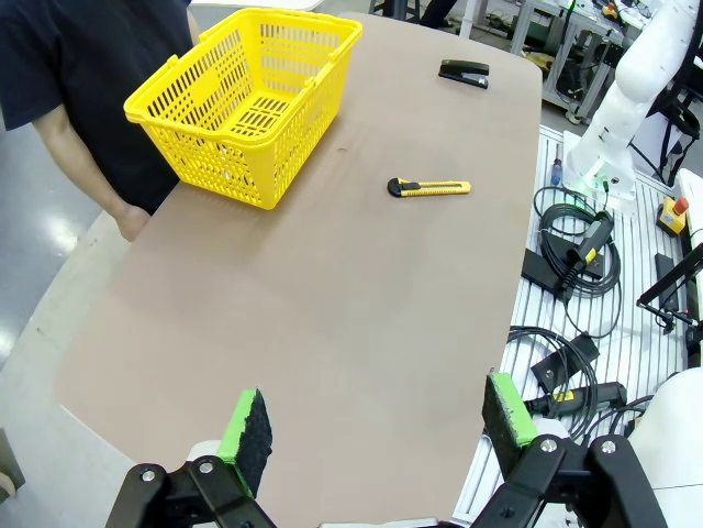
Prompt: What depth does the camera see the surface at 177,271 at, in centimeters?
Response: roughly 57.0 centimeters

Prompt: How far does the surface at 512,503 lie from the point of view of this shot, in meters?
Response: roughly 0.071 meters

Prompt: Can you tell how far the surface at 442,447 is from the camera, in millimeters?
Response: roughly 460 millimeters

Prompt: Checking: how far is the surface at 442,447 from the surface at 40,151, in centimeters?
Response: roughly 288.8 centimeters

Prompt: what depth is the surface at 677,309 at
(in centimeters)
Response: roughly 70.5 centimeters

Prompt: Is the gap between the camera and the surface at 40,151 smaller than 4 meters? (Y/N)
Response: Y

